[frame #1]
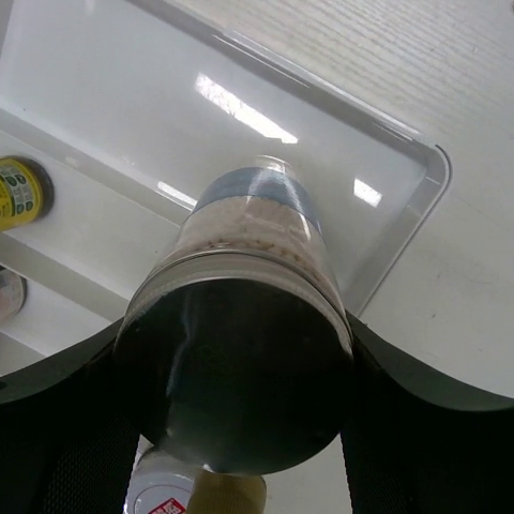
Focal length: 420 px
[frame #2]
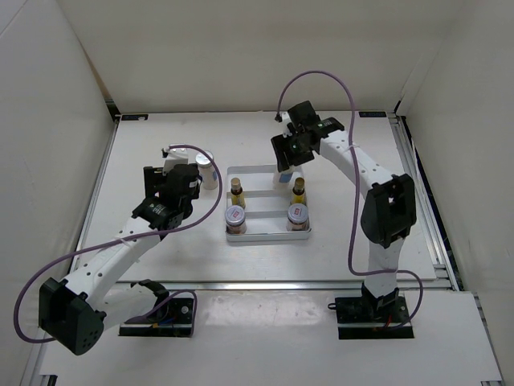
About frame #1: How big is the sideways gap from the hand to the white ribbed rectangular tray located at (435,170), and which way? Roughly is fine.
Something like 11 cm right.

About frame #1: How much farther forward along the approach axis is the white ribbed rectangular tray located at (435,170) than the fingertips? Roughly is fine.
It's 11 cm.

